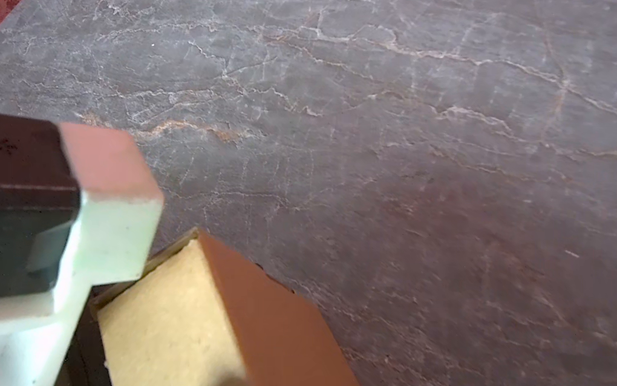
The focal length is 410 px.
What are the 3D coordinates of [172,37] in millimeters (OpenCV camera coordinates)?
(-125, -133, 362)

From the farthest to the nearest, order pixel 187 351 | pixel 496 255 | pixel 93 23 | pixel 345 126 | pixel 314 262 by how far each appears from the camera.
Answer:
1. pixel 93 23
2. pixel 345 126
3. pixel 314 262
4. pixel 496 255
5. pixel 187 351

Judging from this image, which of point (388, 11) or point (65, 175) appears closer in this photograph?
point (65, 175)

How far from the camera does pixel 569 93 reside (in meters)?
0.253

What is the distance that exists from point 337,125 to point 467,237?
10.7cm

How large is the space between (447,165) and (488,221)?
0.039m

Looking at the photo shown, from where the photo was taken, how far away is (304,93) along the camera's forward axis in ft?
0.986

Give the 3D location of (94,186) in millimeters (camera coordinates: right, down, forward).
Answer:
(-48, -2, 88)

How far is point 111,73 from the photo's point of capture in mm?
364

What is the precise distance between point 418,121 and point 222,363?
212mm

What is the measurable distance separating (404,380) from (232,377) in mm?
147

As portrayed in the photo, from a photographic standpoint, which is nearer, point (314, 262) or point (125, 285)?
point (125, 285)

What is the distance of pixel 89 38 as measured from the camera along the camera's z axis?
1.288ft

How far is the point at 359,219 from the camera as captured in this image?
0.255 metres

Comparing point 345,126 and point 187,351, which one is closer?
point 187,351

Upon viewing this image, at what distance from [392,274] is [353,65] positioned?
0.474ft

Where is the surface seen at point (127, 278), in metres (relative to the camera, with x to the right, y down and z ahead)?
(-0.048, 0.021, 0.104)

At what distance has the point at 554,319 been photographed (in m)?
0.211

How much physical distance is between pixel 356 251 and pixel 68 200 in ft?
0.605

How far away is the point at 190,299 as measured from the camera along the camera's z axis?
10.5 centimetres

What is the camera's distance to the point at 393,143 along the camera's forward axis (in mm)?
268

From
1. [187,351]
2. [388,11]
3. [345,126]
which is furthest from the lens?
[388,11]

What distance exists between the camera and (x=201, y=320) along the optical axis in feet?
0.335
